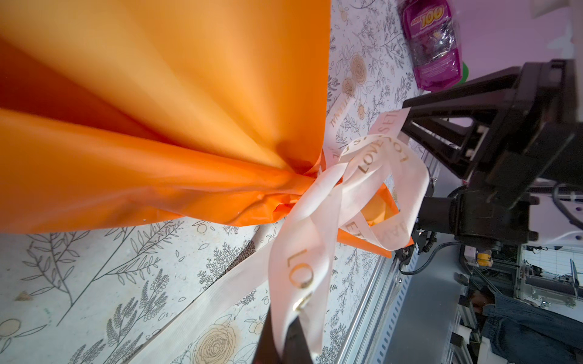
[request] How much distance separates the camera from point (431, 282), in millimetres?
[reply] Its depth is about 495 mm.
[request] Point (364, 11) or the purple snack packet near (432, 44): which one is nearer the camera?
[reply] Point (364, 11) is nearer the lens.
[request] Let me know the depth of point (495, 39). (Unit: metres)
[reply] 0.407 m from the camera.
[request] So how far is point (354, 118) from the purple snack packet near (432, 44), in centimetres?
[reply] Roughly 23.5 cm.
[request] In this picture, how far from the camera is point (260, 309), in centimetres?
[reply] It's about 20.5 cm away.
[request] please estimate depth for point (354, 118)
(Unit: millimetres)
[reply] Around 293 mm.
